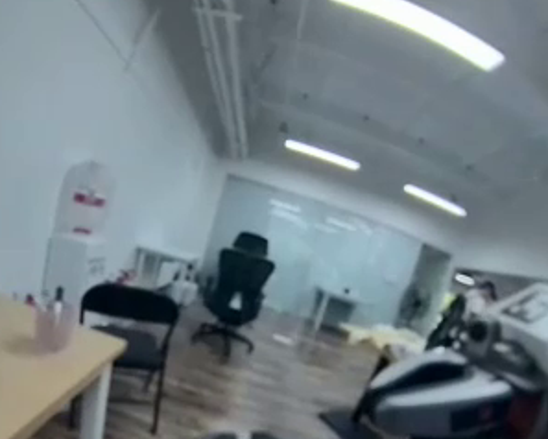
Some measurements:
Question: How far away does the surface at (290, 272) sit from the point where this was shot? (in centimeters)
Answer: Around 539cm.

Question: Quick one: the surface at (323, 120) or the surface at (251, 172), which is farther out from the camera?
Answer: The surface at (251, 172) is the more distant one.

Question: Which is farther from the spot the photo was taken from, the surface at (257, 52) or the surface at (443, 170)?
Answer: The surface at (443, 170), it's more distant.

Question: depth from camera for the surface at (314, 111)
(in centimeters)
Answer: I'd estimate 480cm.

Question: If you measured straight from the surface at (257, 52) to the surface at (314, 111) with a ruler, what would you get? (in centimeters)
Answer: Close to 148cm.

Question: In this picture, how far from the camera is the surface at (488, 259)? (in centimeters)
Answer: 481cm, roughly.

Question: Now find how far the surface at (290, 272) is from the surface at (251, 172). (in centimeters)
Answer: 209cm or so.

